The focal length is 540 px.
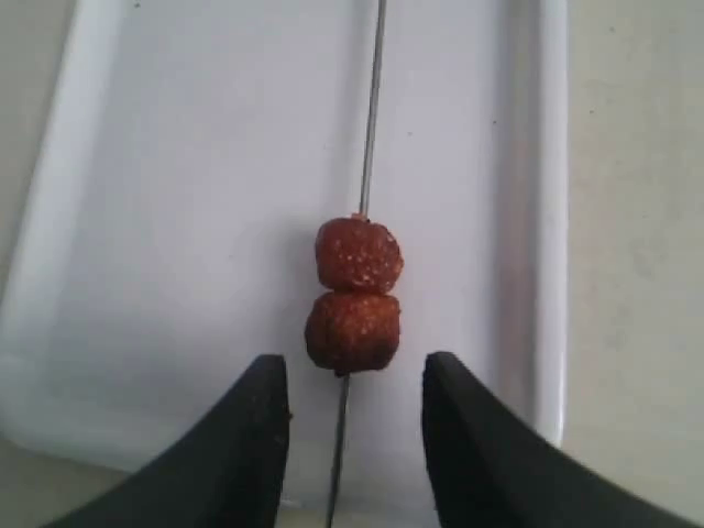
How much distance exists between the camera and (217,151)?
19.2 centimetres

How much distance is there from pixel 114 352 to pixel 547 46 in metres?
0.166

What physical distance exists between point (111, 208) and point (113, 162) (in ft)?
0.063

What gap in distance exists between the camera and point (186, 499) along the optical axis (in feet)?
0.218

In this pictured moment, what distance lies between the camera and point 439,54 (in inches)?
6.65

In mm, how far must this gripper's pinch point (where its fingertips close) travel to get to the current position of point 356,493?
39

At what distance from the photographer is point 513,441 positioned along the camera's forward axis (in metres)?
0.081

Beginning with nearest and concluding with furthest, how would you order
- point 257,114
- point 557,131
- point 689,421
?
point 689,421 < point 557,131 < point 257,114

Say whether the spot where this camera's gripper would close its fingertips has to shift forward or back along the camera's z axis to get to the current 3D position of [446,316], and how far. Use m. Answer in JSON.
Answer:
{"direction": "forward", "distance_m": 0.028}

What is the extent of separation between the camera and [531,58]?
0.153 m

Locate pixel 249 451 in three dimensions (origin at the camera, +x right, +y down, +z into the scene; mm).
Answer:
(-15, 32, 83)

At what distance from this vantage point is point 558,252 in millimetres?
138

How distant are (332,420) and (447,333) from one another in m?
0.040

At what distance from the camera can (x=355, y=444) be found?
0.148 m

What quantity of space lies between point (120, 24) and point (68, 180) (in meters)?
0.070

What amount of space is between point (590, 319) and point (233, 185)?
118mm

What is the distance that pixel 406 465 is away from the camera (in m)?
0.142

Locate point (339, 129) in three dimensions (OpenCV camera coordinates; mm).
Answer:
(-4, -37, 175)

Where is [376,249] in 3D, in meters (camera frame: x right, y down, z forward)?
(0.007, 0.002, 0.140)

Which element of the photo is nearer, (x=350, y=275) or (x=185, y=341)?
(x=350, y=275)

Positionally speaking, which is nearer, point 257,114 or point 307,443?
point 307,443

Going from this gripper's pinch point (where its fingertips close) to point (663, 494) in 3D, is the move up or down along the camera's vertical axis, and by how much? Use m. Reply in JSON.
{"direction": "down", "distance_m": 0.023}

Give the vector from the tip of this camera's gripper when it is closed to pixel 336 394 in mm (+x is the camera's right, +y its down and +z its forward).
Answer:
(-6, 9, 34)

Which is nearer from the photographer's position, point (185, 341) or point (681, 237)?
point (681, 237)

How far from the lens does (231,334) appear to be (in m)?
0.171

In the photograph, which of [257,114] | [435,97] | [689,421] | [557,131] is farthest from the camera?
[257,114]

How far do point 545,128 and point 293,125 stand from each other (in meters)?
0.081
